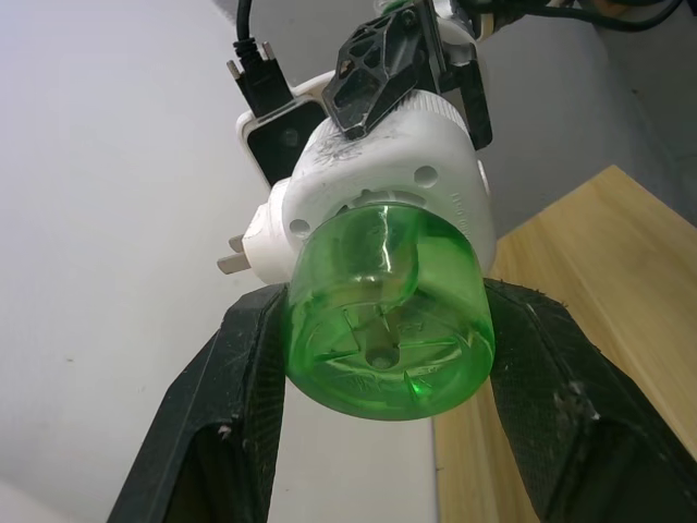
### In the real world, how wide is the green bottle near (388, 335)? I need it in mm. Number only.
38

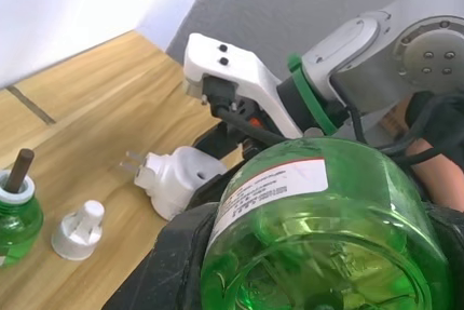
### In the real world, how wide is the white cap near (76, 239)? I need it in mm. Number only.
26

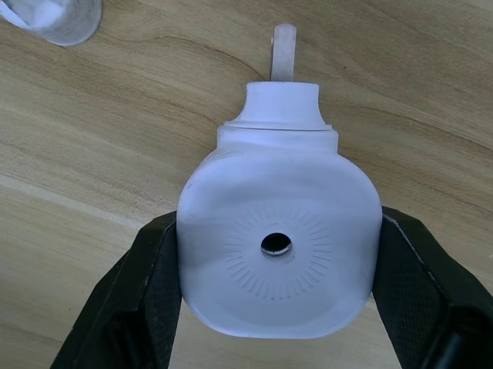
### In the real world, how wide is the bottle near (280, 215)? I need it in mm. Number only.
55

